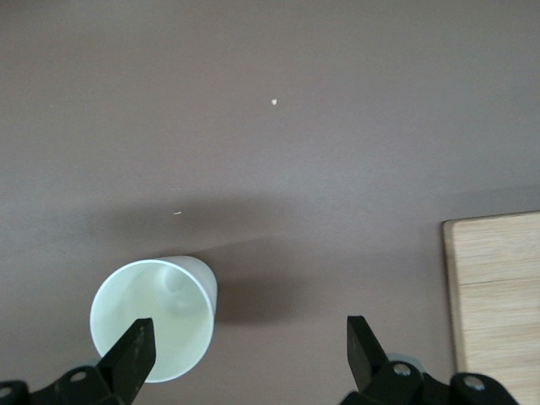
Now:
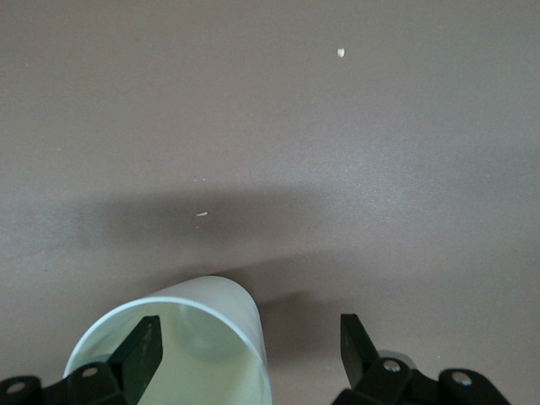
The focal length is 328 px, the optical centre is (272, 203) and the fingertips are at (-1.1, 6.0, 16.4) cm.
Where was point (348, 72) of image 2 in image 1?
[279, 115]
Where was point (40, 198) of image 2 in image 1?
[61, 201]
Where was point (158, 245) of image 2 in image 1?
[146, 234]
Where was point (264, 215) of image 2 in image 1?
[221, 214]
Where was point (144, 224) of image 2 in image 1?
[136, 220]
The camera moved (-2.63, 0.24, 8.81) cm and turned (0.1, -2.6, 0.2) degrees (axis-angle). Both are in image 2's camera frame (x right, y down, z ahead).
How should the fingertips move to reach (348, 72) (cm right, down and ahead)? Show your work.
In image 1: (279, 115)
Lens distortion: small
Without the rotation = (279, 115) rotated by (-0.1, 2.6, -0.2) degrees = (294, 115)
Disparity in x = 294 - 348 = -54 px
Pixels from centre = 294 - 272 = 22 px
Depth = (focal length * move right - pixels from centre * move ahead) / disparity = (328 * (-2.63) - 22 * 8.81) / (-54) = (-862.64 - 193.82) / (-54) = -1056.46 / (-54) = 19.6 cm
Right of the camera = (x - centre x) * depth / focal length = (348 - 272) * 19.6 / 328 = 4.5 cm
Down from the camera = (y - centre y) * depth / focal length = (72 - 203) * 19.6 / 328 = -7.8 cm
From the fingertips = (right, down, depth) - fingertips = (4.5, -7.8, 19.6) - (-1.1, 6.0, 16.4) = (5.6, -13.8, 3.2) cm
Between the fingers? no
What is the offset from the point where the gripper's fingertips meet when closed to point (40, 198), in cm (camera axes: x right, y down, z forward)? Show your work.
In image 1: (61, 201)
Lens distortion: small
Without the rotation = (61, 201) rotated by (-0.1, 2.6, -0.2) degrees = (81, 202)
Disparity in x = 81 - 40 = 41 px
Pixels from centre = 81 - 272 = -191 px
Depth = (focal length * move right - pixels from centre * move ahead) / disparity = (328 * (-2.63) - (-191) * 8.81) / 41 = (-862.64 - (-1682.71)) / 41 = 820.07 / 41 = 20.0 cm
Right of the camera = (x - centre x) * depth / focal length = (40 - 272) * 20.0 / 328 = -14.1 cm
Down from the camera = (y - centre y) * depth / focal length = (198 - 203) * 20.0 / 328 = -0.3 cm
From the fingertips = (right, down, depth) - fingertips = (-14.1, -0.3, 20.0) - (-1.1, 6.0, 16.4) = (-13.0, -6.3, 3.6) cm
Between the fingers? no
